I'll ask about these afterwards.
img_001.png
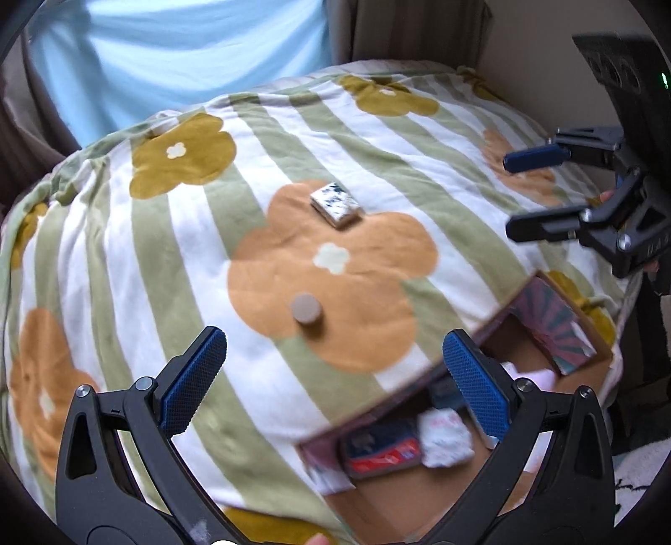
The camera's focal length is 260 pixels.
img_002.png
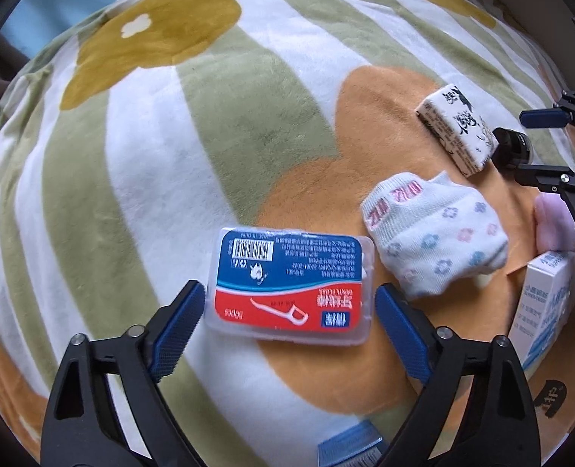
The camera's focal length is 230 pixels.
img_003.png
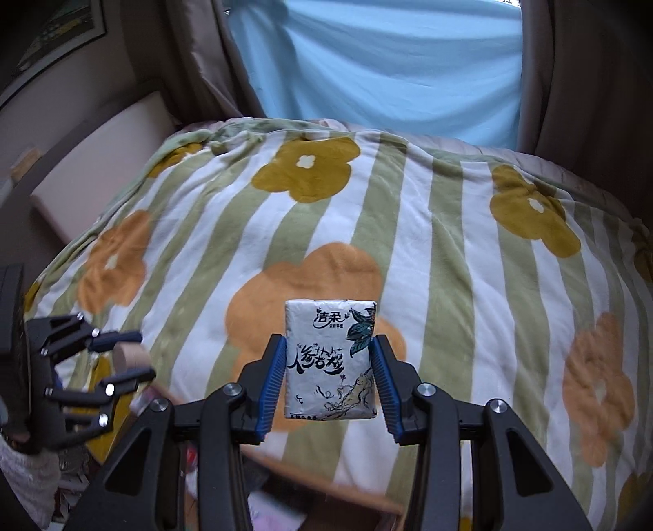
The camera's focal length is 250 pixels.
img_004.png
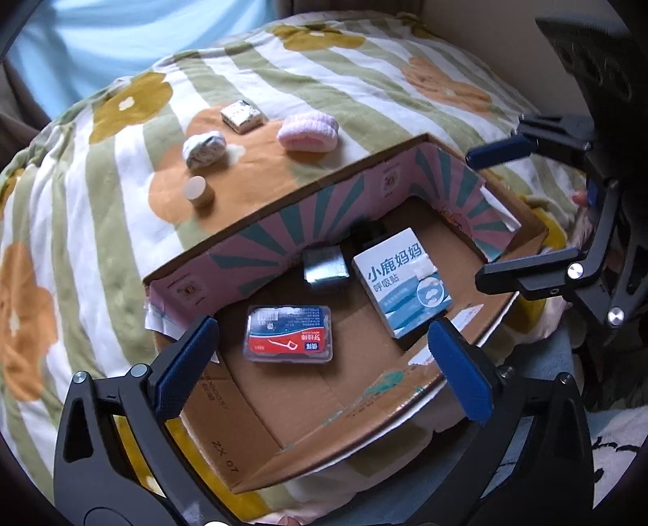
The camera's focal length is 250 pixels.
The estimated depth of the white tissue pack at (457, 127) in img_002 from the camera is 12.2 cm.
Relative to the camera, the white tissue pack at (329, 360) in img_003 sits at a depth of 11.2 cm.
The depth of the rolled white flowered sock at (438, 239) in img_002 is 8.9 cm.
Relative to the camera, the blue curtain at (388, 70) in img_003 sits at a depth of 63.5 cm.
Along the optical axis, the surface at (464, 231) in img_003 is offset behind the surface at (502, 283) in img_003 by 7.8 cm.
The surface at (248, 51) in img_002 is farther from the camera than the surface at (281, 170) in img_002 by 3.7 cm.
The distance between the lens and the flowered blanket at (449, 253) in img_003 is 37.0 cm.
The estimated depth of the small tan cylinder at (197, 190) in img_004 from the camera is 27.7 cm.
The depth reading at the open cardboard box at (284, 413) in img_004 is 19.9 cm.
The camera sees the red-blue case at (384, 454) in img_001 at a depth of 21.2 cm.
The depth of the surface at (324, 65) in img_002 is 15.3 cm.
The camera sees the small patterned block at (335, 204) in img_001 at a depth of 37.9 cm.
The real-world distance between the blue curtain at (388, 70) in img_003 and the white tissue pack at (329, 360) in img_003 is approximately 95.3 cm.
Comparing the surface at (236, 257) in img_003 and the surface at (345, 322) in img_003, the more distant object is the surface at (236, 257) in img_003.
